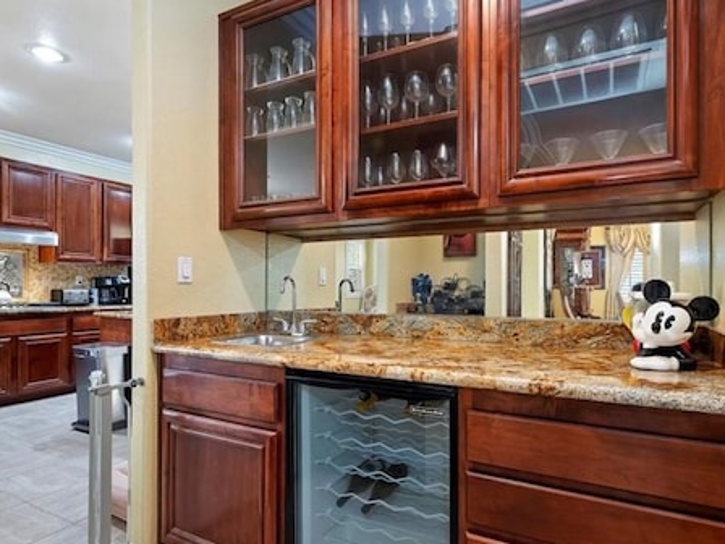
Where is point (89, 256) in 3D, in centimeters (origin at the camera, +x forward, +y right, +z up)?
(548, -312, 16)

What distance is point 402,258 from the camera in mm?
2115

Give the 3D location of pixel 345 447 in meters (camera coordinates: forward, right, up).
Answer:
(1.65, -0.06, -0.66)

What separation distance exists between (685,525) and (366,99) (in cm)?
171

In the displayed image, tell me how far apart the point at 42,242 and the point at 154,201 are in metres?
4.02

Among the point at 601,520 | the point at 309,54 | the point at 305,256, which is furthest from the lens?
the point at 305,256

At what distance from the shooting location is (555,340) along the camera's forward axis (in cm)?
167

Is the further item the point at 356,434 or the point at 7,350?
the point at 7,350

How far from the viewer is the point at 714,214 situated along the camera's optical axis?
4.42ft

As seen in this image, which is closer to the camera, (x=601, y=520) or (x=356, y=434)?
(x=601, y=520)

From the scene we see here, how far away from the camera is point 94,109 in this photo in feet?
13.5

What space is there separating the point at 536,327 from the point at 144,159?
1.73m

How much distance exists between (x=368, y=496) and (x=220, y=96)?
6.20 ft

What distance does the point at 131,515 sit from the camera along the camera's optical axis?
6.23ft

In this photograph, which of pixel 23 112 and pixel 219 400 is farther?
pixel 23 112

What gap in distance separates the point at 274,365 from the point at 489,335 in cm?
87

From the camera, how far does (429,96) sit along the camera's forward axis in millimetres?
1773

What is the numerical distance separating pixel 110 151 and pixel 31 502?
4075mm

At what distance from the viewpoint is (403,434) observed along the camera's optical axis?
60.1 inches

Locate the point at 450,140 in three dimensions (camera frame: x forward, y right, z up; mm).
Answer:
(1663, 335, 488)

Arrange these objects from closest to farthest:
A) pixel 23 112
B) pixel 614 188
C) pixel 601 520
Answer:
pixel 601 520 → pixel 614 188 → pixel 23 112

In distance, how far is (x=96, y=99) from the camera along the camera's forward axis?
3.90 m

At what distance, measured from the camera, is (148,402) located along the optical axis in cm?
192
